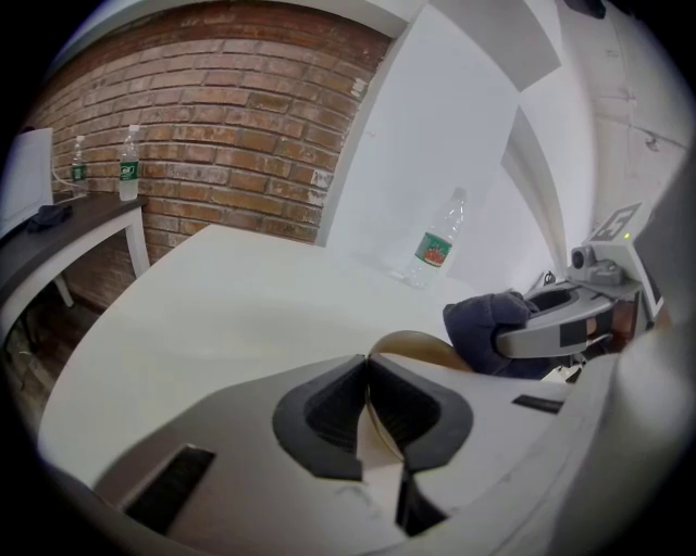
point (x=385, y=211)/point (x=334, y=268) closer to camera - point (x=334, y=268)
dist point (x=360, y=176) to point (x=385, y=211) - 0.091 m
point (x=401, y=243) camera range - 0.390 m
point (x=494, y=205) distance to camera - 0.421 m
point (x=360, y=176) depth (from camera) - 0.291 m
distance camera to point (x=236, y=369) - 0.096 m
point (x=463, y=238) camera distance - 0.448 m
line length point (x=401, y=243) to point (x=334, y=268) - 0.195 m
